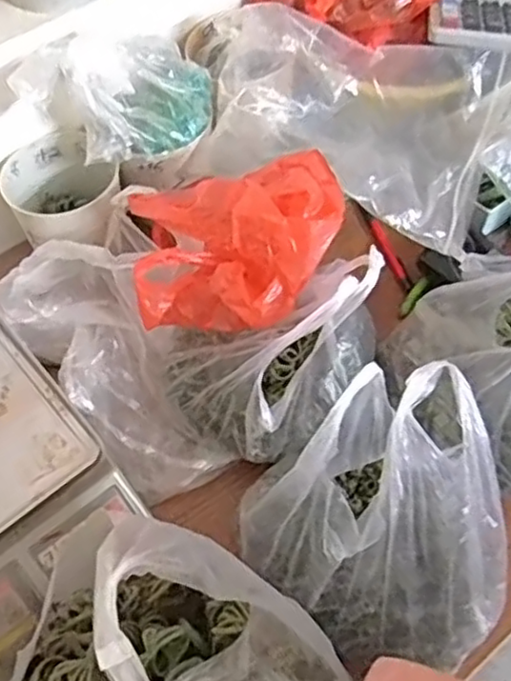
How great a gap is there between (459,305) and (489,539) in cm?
18.3

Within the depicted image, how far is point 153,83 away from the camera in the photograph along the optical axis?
2.064 feet

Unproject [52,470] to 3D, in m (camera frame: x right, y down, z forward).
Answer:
(-0.142, 0.091, 0.464)

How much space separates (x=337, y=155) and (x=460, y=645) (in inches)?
16.96

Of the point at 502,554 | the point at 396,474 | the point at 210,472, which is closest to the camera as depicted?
the point at 396,474

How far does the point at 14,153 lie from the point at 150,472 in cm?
34.6

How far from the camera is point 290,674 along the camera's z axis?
37.2 cm

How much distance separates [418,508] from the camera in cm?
44.8

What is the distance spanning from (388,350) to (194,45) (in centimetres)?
39.5

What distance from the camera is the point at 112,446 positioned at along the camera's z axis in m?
0.59

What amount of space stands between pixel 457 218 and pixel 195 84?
0.941ft

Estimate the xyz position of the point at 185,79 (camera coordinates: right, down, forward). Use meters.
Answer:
(-0.069, -0.256, 0.651)

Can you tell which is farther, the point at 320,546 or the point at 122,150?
the point at 122,150

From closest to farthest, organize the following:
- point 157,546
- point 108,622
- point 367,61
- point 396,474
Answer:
point 108,622 < point 157,546 < point 396,474 < point 367,61

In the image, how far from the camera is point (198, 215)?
521mm

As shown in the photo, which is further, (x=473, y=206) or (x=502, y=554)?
(x=473, y=206)

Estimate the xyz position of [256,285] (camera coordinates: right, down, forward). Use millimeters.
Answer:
(1, -44, 531)

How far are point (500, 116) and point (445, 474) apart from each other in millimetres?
386

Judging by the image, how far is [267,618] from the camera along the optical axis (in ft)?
1.21

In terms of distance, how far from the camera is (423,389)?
1.475ft

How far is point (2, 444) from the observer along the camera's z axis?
18.89 inches

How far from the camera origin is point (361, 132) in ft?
2.23

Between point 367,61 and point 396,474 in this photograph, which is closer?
point 396,474
